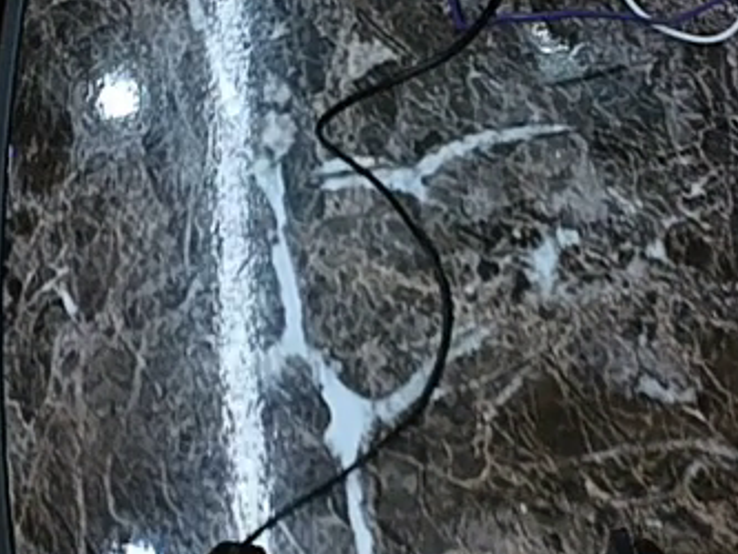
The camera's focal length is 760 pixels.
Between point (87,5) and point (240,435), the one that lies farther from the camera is point (87,5).
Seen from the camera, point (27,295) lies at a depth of 8.9 inches.
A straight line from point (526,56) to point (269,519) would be 5.9 inches long.
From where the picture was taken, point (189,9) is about 9.1 inches away.
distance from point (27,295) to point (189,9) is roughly 4.1 inches
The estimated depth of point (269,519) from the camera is 7.9 inches.
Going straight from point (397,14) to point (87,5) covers 4.3 inches.
